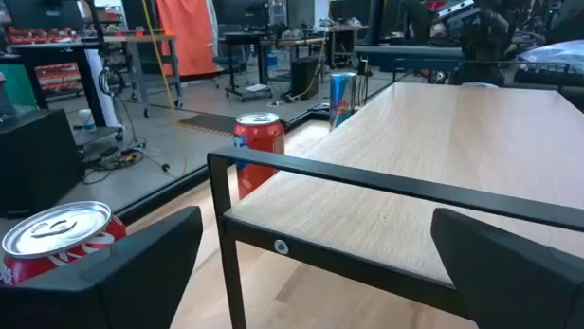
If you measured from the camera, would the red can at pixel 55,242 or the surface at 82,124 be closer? the red can at pixel 55,242
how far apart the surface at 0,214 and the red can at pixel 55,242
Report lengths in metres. 2.59 m
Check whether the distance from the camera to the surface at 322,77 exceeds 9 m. no
